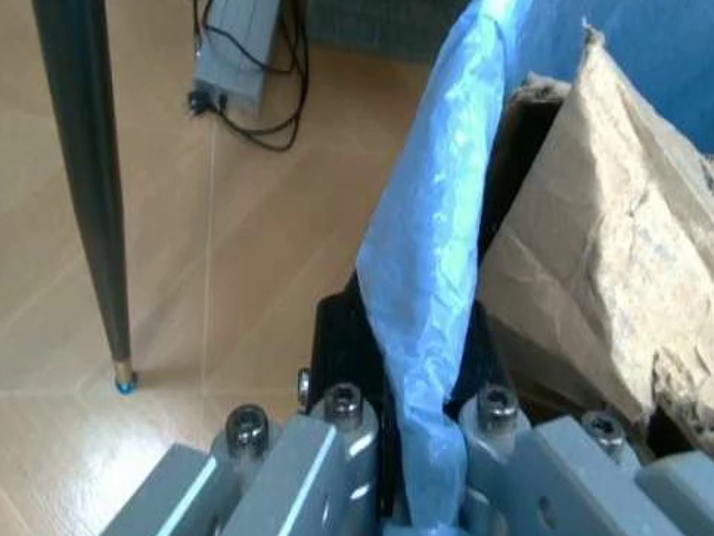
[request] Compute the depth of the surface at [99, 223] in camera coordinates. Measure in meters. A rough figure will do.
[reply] Looks like 0.47 m.
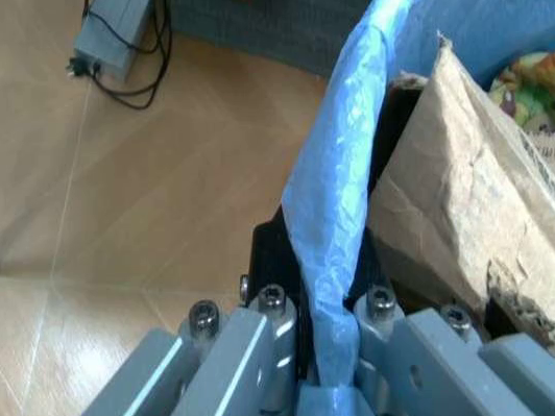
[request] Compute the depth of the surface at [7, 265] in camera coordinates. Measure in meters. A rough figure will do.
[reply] Looks like 0.74 m.
